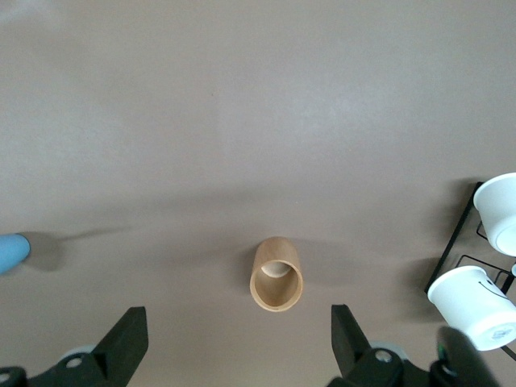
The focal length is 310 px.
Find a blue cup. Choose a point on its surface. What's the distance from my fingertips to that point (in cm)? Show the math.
Where the fingertips would meet: at (239, 308), depth ≈ 16.4 cm
Blue cup: at (14, 246), depth ≈ 56.3 cm
Ahead = object depth − fingertip depth = 56.3 − 16.4 = 39.9 cm
Right of the fingertips ≈ -43.6 cm
Down from the fingertips ≈ 3.4 cm
Straight-line distance = √(ahead² + right² + down²) = √(39.9² + (-43.6)² + 3.4²) = 59.2 cm
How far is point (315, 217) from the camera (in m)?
0.568
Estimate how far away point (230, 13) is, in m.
0.515
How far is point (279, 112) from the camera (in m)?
0.539
